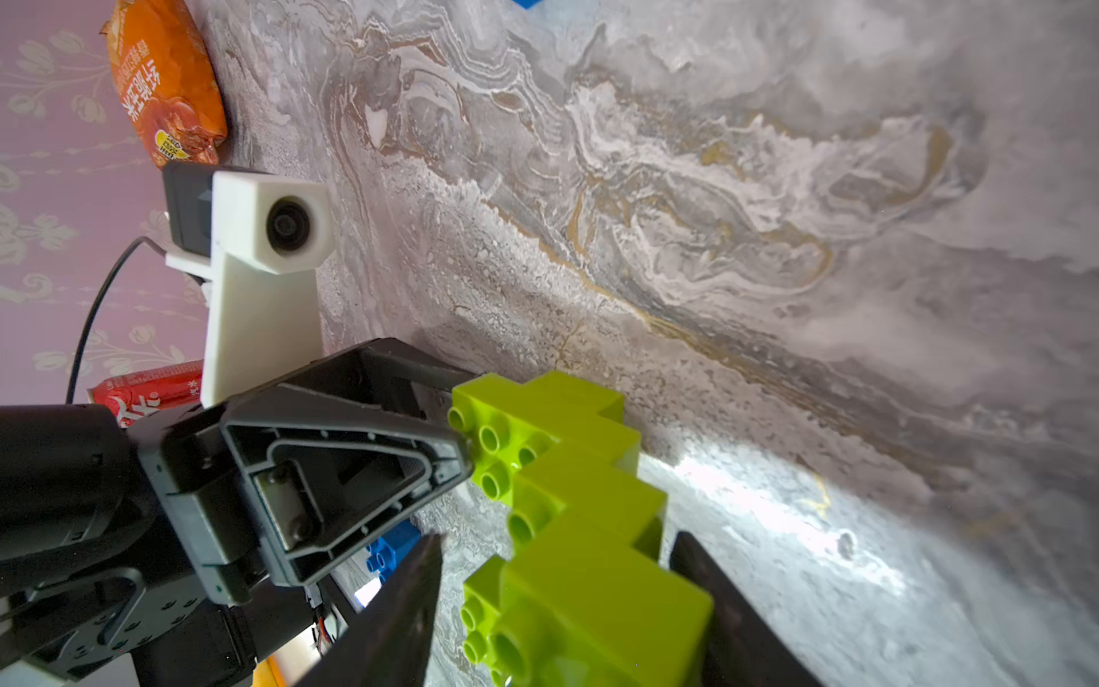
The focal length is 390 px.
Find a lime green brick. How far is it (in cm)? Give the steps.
Pixel: (562, 482)
Edge pixels: (513, 493), (665, 503)
Size in the image = √((665 − 513)² + (503 − 493)²) = 152 px
True size ≈ 3.7 cm
Depth = focal length × true size ÷ size in the image = 390 × 3.7 ÷ 152 = 9.5 cm
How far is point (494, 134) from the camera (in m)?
0.151
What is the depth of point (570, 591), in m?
0.072
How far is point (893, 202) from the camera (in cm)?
8.5
